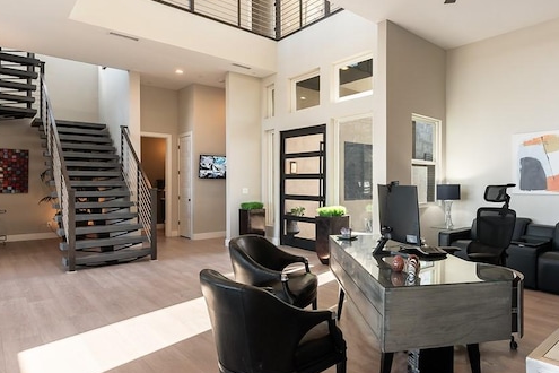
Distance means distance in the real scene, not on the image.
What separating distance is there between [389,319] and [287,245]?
227 inches

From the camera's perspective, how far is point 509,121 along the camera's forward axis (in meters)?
5.51

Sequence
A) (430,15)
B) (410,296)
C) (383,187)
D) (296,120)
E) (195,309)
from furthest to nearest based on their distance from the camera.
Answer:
(296,120)
(430,15)
(195,309)
(383,187)
(410,296)

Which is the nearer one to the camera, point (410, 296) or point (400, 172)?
point (410, 296)

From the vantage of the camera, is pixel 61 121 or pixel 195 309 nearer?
pixel 195 309

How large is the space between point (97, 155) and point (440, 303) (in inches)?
308

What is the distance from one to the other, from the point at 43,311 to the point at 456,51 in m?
6.97

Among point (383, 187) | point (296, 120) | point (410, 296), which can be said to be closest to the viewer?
point (410, 296)

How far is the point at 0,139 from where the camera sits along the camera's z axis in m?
8.80

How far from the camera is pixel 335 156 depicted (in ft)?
22.1

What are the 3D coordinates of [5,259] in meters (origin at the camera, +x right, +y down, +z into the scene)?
(-4.79, 1.28, 6.67)

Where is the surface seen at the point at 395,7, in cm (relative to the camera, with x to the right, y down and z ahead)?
(156, -238, 485)

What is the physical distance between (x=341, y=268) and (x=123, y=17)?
517 cm

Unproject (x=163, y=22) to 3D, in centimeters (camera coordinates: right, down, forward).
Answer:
(-192, -273, 627)

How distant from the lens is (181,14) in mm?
6499

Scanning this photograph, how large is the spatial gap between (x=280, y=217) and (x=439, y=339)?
5.95 m

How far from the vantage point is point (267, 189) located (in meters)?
8.25

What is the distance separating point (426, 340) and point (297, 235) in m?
5.57

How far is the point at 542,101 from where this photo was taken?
5155 mm

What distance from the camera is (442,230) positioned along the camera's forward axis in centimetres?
583

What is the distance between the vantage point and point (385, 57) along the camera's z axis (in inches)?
205

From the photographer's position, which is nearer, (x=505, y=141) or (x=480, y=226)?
(x=480, y=226)

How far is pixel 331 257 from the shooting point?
361 cm
